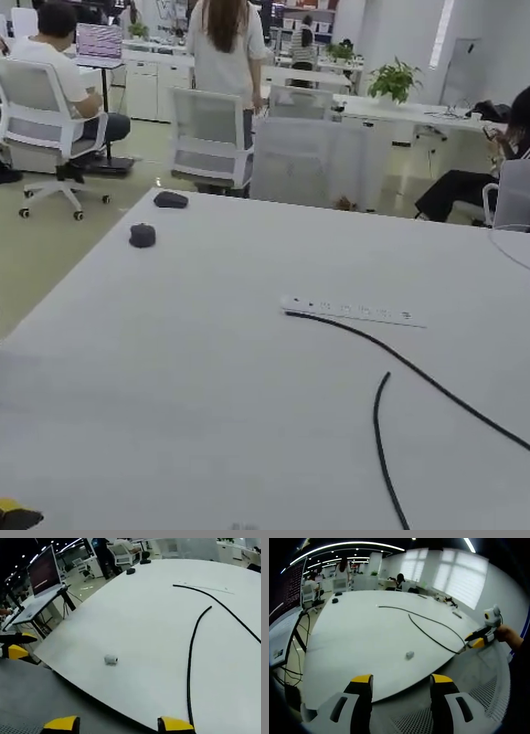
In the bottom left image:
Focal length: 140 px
Question: Quick check: how far is pixel column 126, row 599 from pixel column 92, row 713 (meters)? Tell me briefly.
Answer: Estimated: 0.462 m.

Question: How far does pixel column 165, row 666 lie from the point of view of this shot (meters)? Tell me briefly.
Answer: I'd say 0.282 m.

Question: How much more depth does pixel column 178, row 574 have than pixel column 12, row 656 (meters)? Tell me briefly.
Answer: It's 0.456 m farther away.

Question: How far from the camera would you say pixel column 126, row 599 is (meters)? Tell me briefly.
Answer: Roughly 0.573 m from the viewpoint.

Question: distance between pixel column 165, row 666 and pixel column 179, row 659 (meters)? Tell me briefly.
Answer: The distance is about 0.036 m.

Question: Report the point-to-point distance between pixel column 12, row 656 and pixel column 178, row 574. Give it in meters. Tell me briefly.
Answer: About 0.787 m apart.

Question: Tell me the distance between the camera and pixel column 179, row 659. Give it in meters. Tell me briefly.
Answer: That's 0.285 m.

